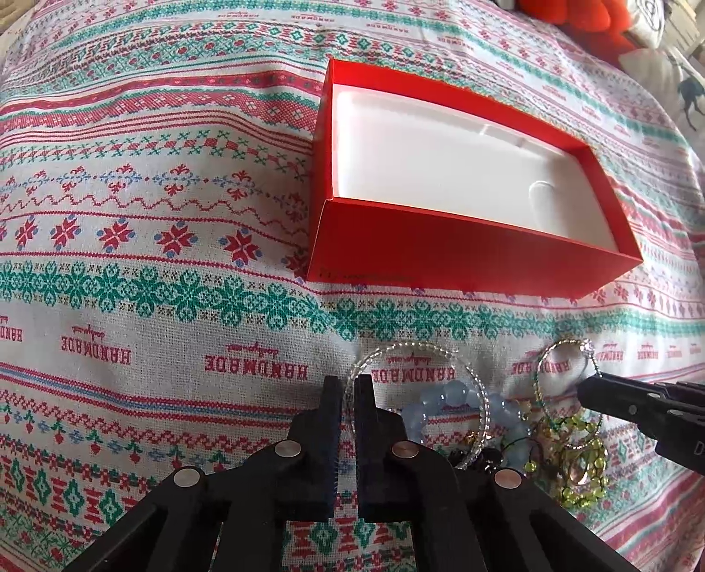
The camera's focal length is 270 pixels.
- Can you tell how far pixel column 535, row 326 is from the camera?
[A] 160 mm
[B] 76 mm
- [A]
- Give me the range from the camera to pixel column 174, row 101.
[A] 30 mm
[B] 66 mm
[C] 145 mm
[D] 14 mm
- [C]
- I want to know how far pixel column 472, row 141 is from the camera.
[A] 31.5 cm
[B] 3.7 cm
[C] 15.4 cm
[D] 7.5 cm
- [C]
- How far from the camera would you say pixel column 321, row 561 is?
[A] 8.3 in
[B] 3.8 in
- [B]
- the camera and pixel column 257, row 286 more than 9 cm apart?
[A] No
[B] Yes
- [B]
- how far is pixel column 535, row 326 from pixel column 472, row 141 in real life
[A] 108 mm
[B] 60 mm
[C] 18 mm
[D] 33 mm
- [A]
